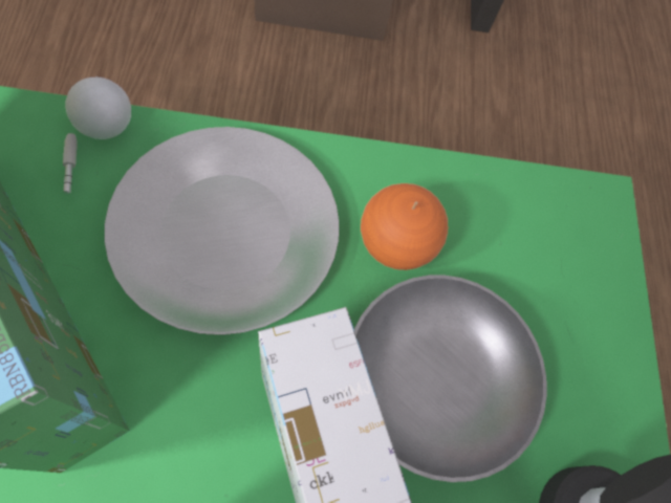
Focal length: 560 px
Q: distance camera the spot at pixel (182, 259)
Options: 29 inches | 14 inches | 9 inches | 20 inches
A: 20 inches
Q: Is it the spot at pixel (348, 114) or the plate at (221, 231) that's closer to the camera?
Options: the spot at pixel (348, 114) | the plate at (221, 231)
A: the plate at (221, 231)
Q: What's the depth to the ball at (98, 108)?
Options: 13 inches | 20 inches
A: 20 inches
